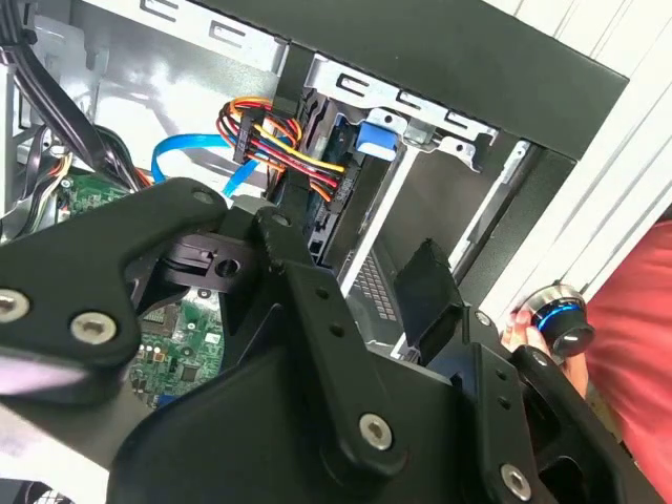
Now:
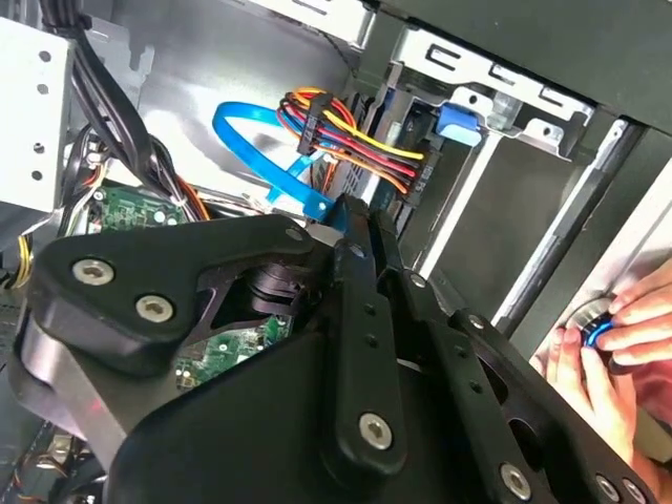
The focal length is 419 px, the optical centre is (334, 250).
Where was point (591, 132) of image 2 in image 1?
[496, 151]
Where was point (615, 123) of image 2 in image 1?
[518, 143]
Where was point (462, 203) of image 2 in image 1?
[385, 209]
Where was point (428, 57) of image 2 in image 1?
[339, 84]
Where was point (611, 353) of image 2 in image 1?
[557, 335]
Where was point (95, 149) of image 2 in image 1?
[58, 142]
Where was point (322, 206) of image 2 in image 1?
hidden
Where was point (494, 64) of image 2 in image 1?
[400, 91]
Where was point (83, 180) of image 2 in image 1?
[48, 170]
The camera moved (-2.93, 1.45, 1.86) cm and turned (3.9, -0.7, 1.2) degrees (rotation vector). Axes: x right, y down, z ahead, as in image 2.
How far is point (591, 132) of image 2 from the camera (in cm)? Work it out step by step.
In image 1: (496, 151)
Lens distortion: small
With the camera's turn undone = (496, 151) rotated by (-3.9, 0.7, -1.2) degrees = (498, 177)
Parallax in x = 498 - 591 = -93 px
Pixels from centre = 498 - 334 = 164 px
Depth = (focal length * move right - pixels from centre * move ahead) / parallax = (419 * (-2.93) - 164 * 1.86) / (-93) = (-1227.67 - 305.04) / (-93) = -1532.71 / (-93) = 16.5 cm
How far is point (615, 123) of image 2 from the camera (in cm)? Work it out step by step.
In image 1: (518, 143)
Lens distortion: small
With the camera's turn undone = (518, 143) rotated by (-3.9, 0.7, -1.2) degrees = (519, 169)
Parallax in x = 519 - 615 = -96 px
Pixels from centre = 519 - 334 = 185 px
Depth = (focal length * move right - pixels from centre * move ahead) / parallax = (419 * (-2.93) - 185 * 1.86) / (-96) = (-1227.67 - 344.1) / (-96) = -1571.77 / (-96) = 16.4 cm
